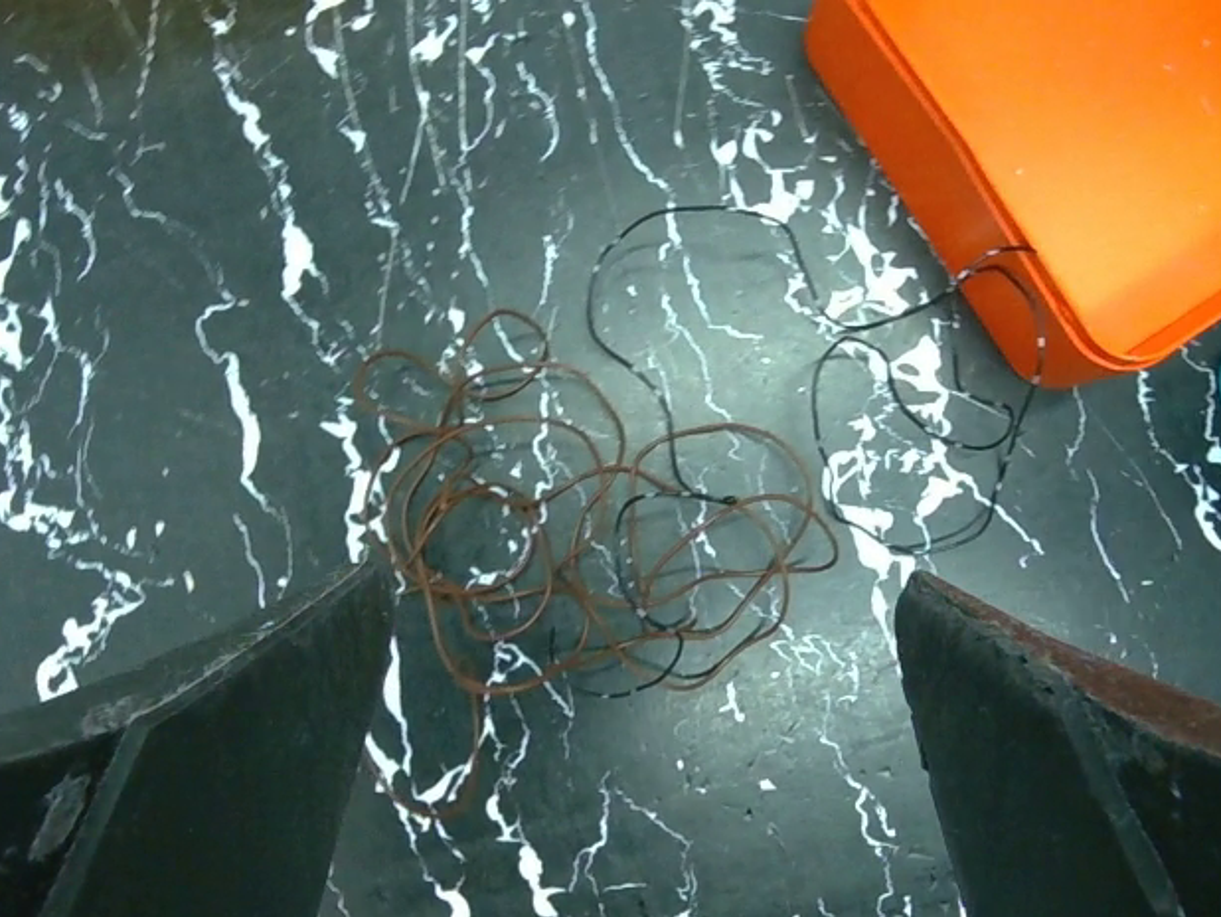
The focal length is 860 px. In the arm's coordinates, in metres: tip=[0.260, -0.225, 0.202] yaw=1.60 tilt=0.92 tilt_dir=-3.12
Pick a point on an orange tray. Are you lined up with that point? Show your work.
Orange tray: pixel (1168, 139)
Where the gripper would land if lowered vertically: (636, 549)
Gap right in the image: about 0.209 m
Gap up in the image: about 0.161 m
Image right, in the arm's axes = (cos(yaw), sin(yaw)) = (cos(1.60), sin(1.60)) = (-0.029, 1.000)
Image up, in the arm's axes = (-sin(yaw), cos(yaw)) = (-1.000, -0.029)
Move = gap right * image right + gap up * image up = 0.209 * (-0.029, 1.000) + 0.161 * (-1.000, -0.029) = (-0.167, 0.204) m
New position = tip + move = (0.260, -0.225) + (-0.167, 0.204) = (0.093, -0.021) m
Distance to move = sqrt((-0.167)^2 + 0.204^2) = 0.264 m
Lined up (within 0.02 m)? 0.264 >= 0.02, so no
